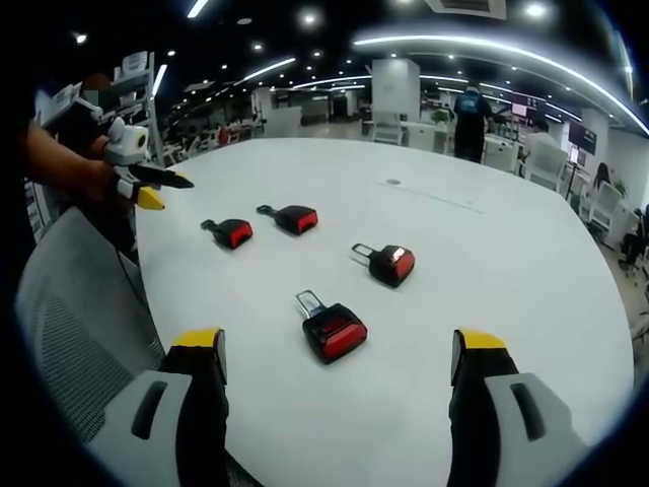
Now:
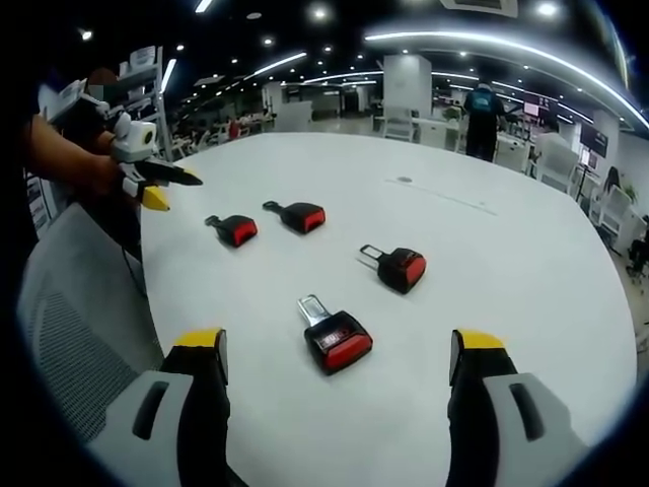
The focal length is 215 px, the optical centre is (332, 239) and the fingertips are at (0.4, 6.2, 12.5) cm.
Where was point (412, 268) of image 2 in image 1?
[401, 263]
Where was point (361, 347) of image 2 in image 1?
[357, 336]
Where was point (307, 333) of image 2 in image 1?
[305, 324]
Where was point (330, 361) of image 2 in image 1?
[327, 350]
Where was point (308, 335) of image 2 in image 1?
[306, 326]
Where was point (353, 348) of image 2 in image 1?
[349, 337]
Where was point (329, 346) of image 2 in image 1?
[327, 335]
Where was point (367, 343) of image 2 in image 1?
[362, 332]
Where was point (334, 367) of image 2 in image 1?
[331, 356]
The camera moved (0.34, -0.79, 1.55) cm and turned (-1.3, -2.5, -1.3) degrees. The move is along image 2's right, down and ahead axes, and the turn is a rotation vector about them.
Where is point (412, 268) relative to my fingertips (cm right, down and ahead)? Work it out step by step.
Same point in image 1: (401, 263)
Lens distortion: small
With the camera's turn undone = (401, 263) rotated by (1.3, 2.5, 1.3) degrees = (411, 260)
Parallax in y = 260 - 268 = -8 px, too small to triangulate
Depth: about 24.1 cm
Right of the camera: about 9.5 cm
Down from the camera: about 3.5 cm
From the fingertips = (right, down, depth) - fingertips = (9.5, 3.5, 24.1) - (0.4, 6.2, 12.5) = (9.1, -2.7, 11.6) cm
Between the fingers? no
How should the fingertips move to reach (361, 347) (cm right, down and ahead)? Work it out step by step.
Same point in image 1: (357, 336)
Lens distortion: too large to triangulate
Depth: about 17.2 cm
Right of the camera: about 2.6 cm
Down from the camera: about 9.6 cm
From the fingertips = (right, down, depth) - fingertips = (2.6, 9.6, 17.2) - (0.4, 6.2, 12.5) = (2.2, 3.4, 4.7) cm
Between the fingers? no
